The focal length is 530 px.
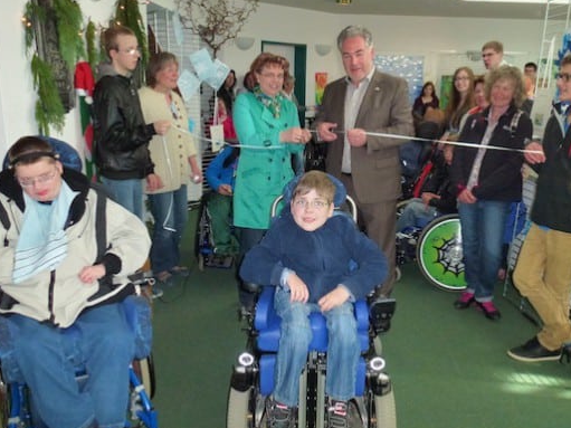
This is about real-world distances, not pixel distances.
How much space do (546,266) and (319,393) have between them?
5.44 ft

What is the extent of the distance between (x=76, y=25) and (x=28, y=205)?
1.77m

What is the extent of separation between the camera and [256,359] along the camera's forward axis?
2148mm

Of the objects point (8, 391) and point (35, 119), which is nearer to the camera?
point (8, 391)

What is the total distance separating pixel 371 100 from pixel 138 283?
1.70m

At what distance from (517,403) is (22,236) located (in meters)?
2.42

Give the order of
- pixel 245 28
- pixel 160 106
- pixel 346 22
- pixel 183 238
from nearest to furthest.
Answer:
1. pixel 160 106
2. pixel 183 238
3. pixel 245 28
4. pixel 346 22

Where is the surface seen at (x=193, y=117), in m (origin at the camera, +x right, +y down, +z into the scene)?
(-1.05, -1.10, 6.15)

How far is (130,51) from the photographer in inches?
131

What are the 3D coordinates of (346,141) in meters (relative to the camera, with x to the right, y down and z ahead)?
(0.37, -0.43, 3.18)

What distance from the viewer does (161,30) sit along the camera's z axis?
5679 millimetres

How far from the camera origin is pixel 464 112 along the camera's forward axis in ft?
15.1

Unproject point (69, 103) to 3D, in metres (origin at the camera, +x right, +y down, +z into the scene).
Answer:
(-1.40, -0.72, 3.50)

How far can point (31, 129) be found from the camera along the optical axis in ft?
10.5

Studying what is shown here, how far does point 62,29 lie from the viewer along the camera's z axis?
3299mm

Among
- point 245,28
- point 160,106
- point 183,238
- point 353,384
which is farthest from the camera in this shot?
point 245,28

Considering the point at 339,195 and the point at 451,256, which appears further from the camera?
the point at 451,256

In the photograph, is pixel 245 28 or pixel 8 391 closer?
pixel 8 391

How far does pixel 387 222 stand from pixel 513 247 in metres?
1.40

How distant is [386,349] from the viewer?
10.5ft

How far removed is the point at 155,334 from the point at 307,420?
152 centimetres

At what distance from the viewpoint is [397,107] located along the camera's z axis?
10.1 feet

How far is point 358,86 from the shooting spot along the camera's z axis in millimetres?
3146
